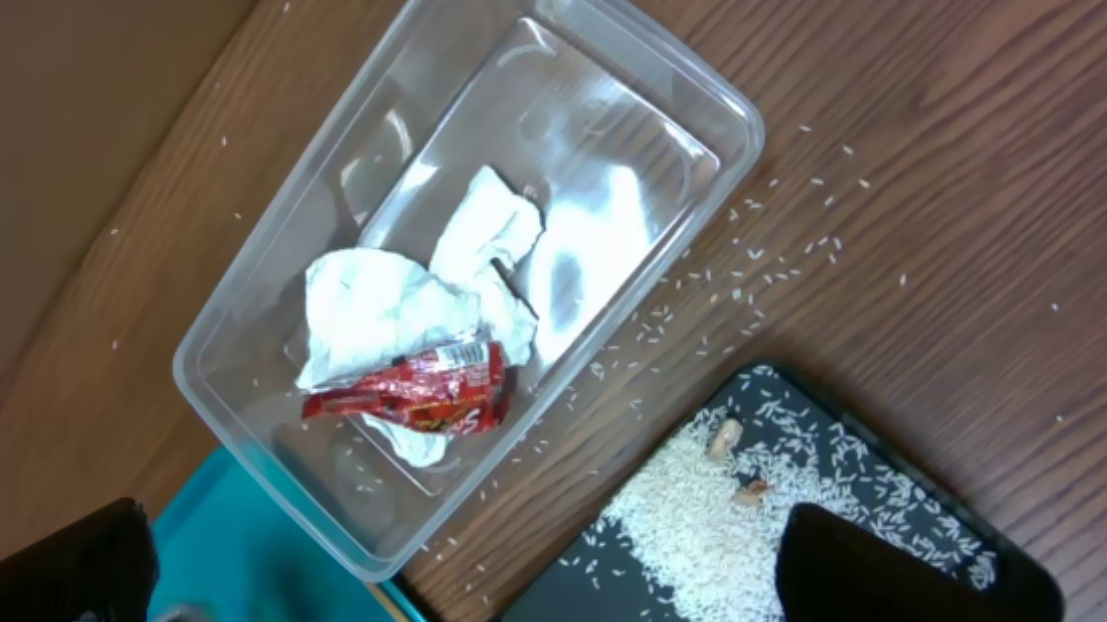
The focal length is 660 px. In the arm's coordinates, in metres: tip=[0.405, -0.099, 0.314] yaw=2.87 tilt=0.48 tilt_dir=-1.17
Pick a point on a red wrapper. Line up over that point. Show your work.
Red wrapper: pixel (435, 393)
Spot straight below the gripper: (628, 324)
Offset right in the image ≈ -0.116 m
Offset up in the image ≈ -0.045 m
Image right, in the arm's axes = (cos(yaw), sin(yaw)) = (cos(2.87), sin(2.87)) = (-0.963, 0.268)
Image up, in the arm's axes = (-sin(yaw), cos(yaw)) = (-0.268, -0.963)
Move = offset right × image right + offset up × image up = -0.116 × (-0.963, 0.268) + (-0.045) × (-0.268, -0.963) = (0.124, 0.012) m
Goal = tip + move = (0.405, -0.099) + (0.124, 0.012) = (0.529, -0.087) m
Length of the move = √(0.124² + 0.012²) = 0.125 m
Lined up to begin with (within 0.02 m)? 0.125 ≥ 0.02, so no
